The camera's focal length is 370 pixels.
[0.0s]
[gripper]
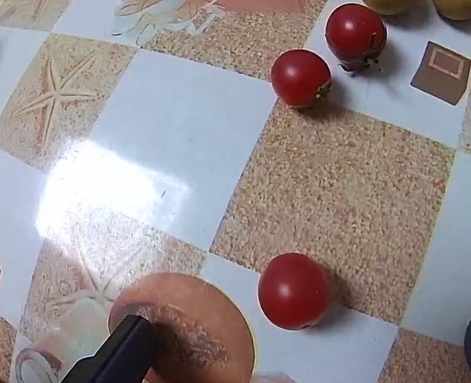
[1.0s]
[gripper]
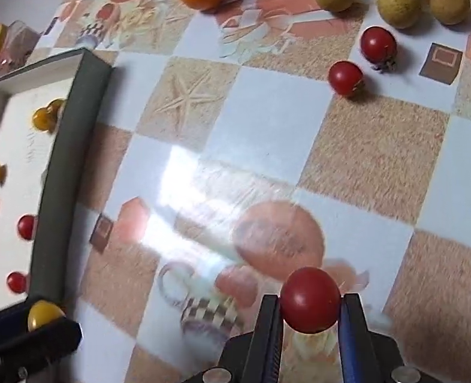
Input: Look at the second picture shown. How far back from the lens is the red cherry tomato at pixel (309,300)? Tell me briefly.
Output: Maybe 4.3 inches.
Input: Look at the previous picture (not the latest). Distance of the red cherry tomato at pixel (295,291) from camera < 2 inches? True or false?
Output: false
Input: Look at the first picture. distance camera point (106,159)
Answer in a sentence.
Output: It's roughly 5.4 inches from the lens.
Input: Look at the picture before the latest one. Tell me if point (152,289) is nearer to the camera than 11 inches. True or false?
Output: true
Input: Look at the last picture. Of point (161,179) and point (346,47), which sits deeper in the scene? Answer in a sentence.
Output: It would be point (161,179).
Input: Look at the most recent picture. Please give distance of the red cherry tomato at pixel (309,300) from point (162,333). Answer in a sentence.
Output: I'd say 5.5 inches.
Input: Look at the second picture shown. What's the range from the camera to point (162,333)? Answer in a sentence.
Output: That's 8.5 inches.
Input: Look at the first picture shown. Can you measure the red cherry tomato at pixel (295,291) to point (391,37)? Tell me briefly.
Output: Roughly 4.1 inches.
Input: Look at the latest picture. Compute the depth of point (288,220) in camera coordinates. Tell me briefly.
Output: Looks like 7.7 inches.
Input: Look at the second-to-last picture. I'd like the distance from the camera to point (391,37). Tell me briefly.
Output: About 5.0 inches from the camera.
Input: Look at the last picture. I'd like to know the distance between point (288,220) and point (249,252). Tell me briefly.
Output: 1.1 inches or so.
